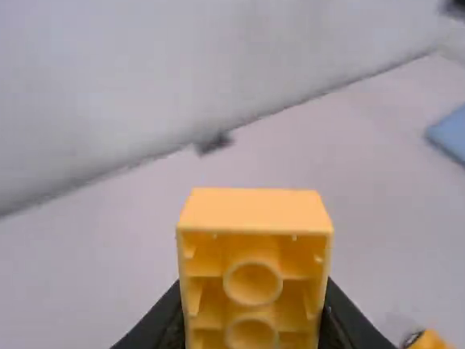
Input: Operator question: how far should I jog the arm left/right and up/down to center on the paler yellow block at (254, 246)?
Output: Right by 0.000 m, up by 0.028 m.
